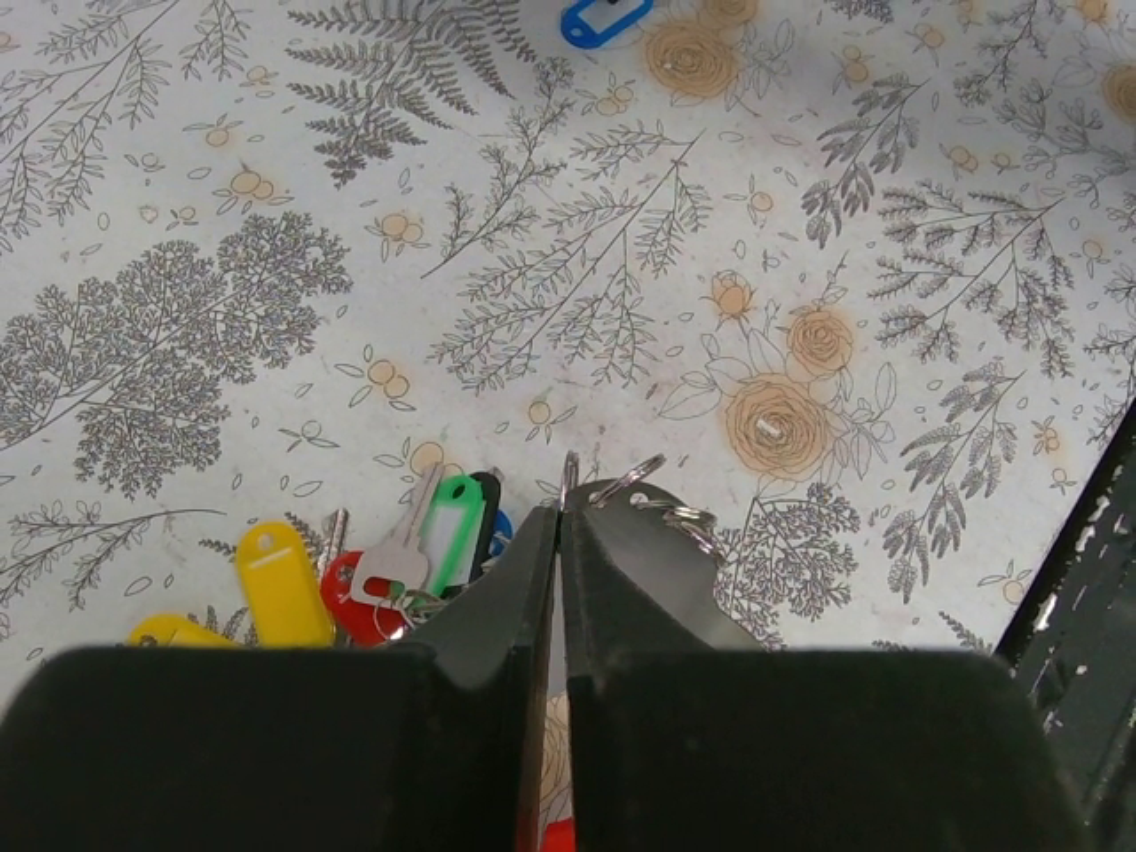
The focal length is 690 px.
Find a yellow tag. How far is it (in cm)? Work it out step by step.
Location: (274, 567)
Edges: (248, 600), (314, 578)
Size in pixels = sqrt((314 - 248)**2 + (600 - 578)**2) = 70 px
Actual size ~ 2.1 cm
Distance = focal length * actual size / size in pixels = 690 * 2.1 / 70 = 20.7 cm
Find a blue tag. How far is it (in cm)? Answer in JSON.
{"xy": [590, 27], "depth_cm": 30.2}
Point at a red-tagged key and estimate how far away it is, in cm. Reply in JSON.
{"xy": [368, 622], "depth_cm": 21.7}
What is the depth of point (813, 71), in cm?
30.8
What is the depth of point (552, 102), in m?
0.289
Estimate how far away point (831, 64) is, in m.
0.311
